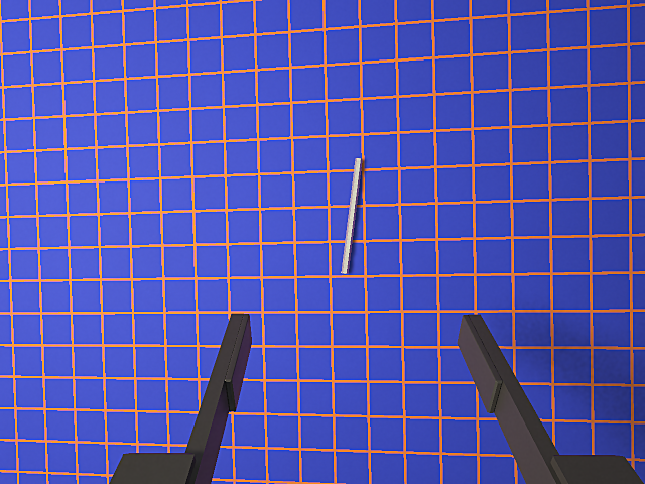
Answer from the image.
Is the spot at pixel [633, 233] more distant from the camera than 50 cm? No
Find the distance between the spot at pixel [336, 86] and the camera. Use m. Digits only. 0.229
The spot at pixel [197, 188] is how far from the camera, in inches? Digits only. 9.4
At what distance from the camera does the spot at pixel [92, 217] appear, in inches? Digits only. 9.7
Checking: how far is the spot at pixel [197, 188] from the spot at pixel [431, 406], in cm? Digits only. 18.3
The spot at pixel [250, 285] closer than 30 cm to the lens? Yes
